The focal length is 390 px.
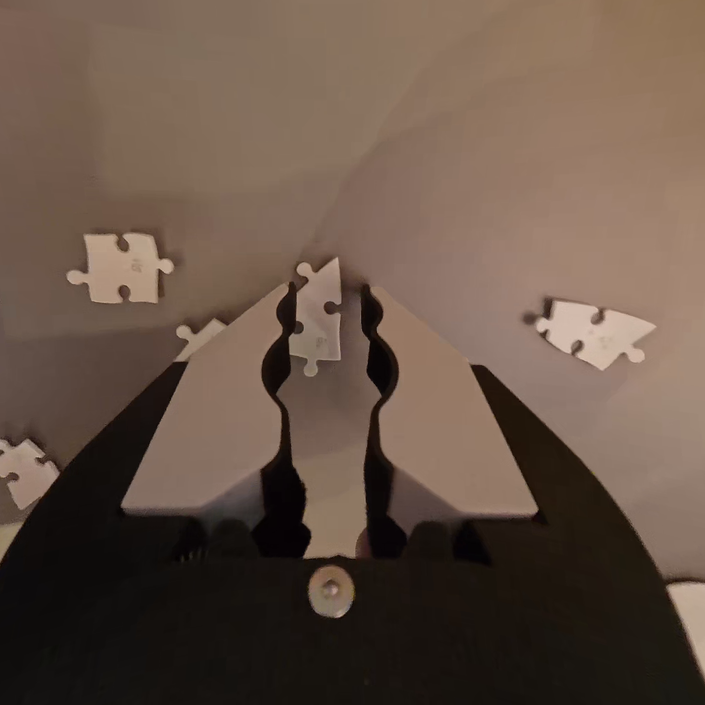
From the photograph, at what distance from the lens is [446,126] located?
0.13 metres

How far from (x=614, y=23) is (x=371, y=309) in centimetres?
12.2

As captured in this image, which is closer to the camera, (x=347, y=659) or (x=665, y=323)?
(x=347, y=659)

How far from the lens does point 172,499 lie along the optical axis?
0.212ft

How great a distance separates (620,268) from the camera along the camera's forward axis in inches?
6.03

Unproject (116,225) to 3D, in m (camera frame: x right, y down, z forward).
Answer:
(-0.092, -0.050, 0.142)

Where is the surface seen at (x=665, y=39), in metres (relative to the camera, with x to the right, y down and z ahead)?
(0.102, -0.103, 0.125)

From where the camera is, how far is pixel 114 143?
13.1 centimetres

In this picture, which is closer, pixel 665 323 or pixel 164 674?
pixel 164 674

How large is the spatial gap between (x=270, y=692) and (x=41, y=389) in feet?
0.59

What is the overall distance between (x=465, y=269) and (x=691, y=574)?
0.20 meters

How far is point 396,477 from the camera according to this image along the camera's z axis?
7.2 cm

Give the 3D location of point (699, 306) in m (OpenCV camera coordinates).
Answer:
(0.136, -0.020, 0.159)

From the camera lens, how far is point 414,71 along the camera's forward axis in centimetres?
12.6

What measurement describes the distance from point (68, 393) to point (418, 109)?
0.19 metres

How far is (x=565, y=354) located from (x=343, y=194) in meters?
0.11

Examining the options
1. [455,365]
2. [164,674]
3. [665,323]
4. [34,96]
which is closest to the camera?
[164,674]

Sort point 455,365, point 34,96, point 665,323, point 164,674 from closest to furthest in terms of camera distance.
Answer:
point 164,674 < point 455,365 < point 34,96 < point 665,323

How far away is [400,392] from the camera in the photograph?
8.7 cm

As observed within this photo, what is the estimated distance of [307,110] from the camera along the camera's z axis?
12.9cm

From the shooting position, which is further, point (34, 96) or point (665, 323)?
point (665, 323)

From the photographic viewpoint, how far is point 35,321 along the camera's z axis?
0.15 metres

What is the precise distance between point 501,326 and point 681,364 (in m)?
0.08
